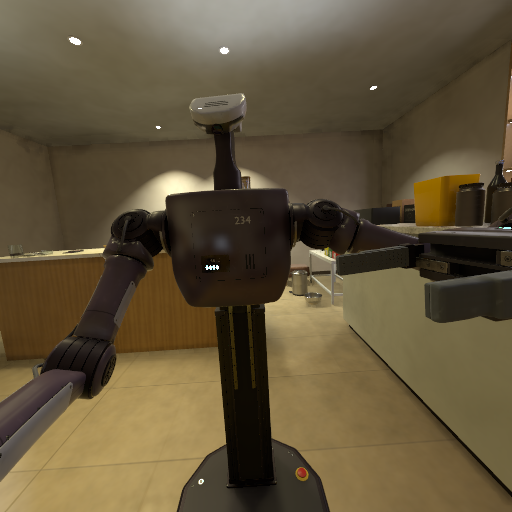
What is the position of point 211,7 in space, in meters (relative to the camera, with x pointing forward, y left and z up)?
(1.841, 0.349, 1.950)

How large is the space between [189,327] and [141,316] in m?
0.468

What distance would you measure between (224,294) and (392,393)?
1666mm

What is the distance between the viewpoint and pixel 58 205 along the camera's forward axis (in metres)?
4.724

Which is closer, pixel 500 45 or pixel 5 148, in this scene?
pixel 500 45

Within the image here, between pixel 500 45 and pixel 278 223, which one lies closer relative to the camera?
pixel 278 223

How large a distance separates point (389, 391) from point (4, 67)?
14.823 feet

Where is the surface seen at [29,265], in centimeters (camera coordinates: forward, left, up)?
(215.9, 208.3, -8.7)

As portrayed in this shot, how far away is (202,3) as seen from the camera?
5.919 ft

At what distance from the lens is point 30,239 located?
13.465 ft

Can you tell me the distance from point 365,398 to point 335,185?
4131 millimetres

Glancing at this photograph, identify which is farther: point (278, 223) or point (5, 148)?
point (5, 148)

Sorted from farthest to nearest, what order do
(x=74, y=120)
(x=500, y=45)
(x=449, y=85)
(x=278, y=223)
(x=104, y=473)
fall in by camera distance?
1. (x=74, y=120)
2. (x=449, y=85)
3. (x=500, y=45)
4. (x=104, y=473)
5. (x=278, y=223)

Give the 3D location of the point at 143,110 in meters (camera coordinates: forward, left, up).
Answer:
(3.382, 1.621, 2.097)

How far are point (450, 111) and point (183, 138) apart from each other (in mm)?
4253

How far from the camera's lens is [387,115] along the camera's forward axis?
4034mm

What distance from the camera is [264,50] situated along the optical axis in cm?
233.6

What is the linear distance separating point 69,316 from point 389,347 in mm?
2807

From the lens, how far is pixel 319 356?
2057 mm

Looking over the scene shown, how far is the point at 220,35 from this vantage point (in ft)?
6.954

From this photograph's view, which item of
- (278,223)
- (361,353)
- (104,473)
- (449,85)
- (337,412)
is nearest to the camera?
(278,223)

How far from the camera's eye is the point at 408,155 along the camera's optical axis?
3.980m

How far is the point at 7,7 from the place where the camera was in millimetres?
1747
